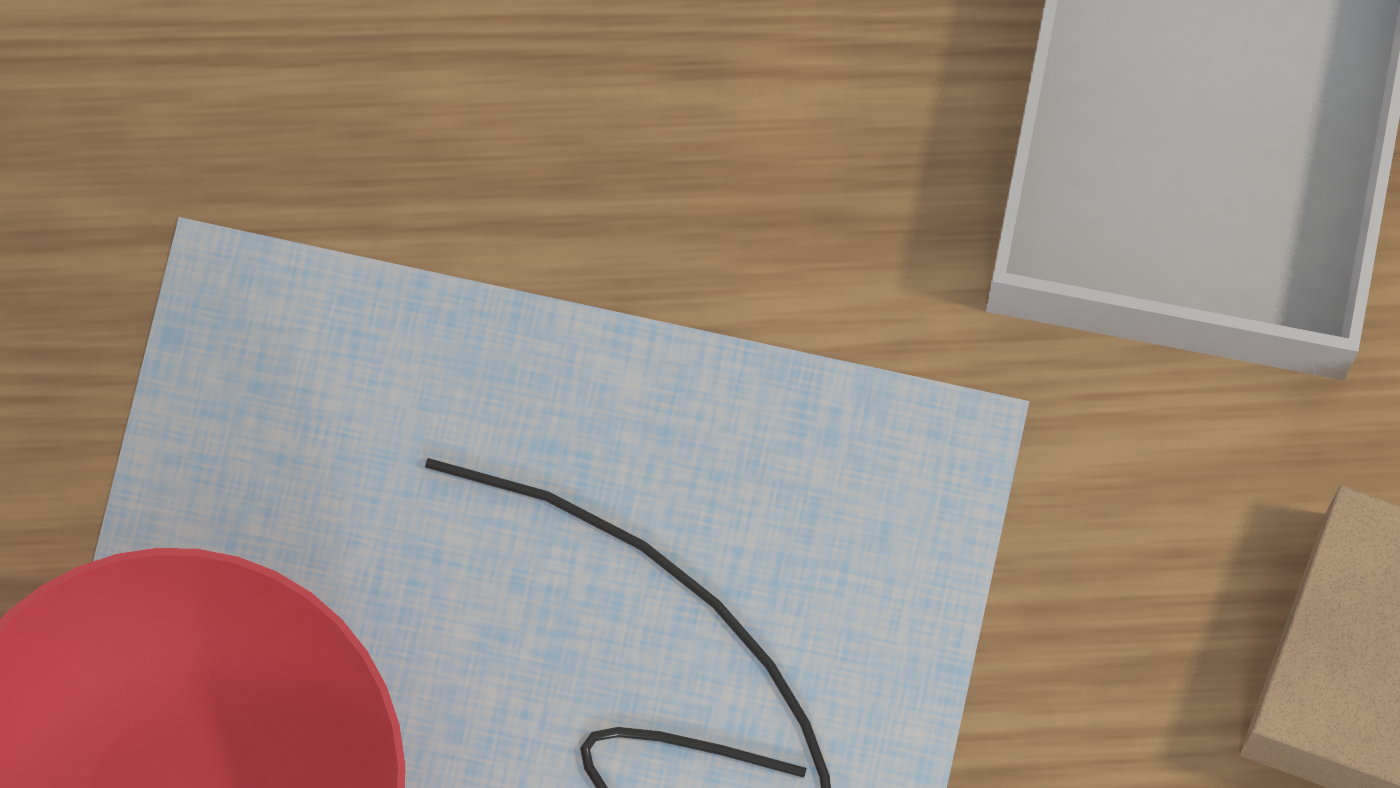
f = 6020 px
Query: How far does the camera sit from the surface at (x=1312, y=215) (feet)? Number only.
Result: 8.2
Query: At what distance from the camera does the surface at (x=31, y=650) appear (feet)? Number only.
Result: 7.9
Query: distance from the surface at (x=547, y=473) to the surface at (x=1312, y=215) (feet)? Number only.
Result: 1.1
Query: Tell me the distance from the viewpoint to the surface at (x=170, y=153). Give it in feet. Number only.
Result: 8.2
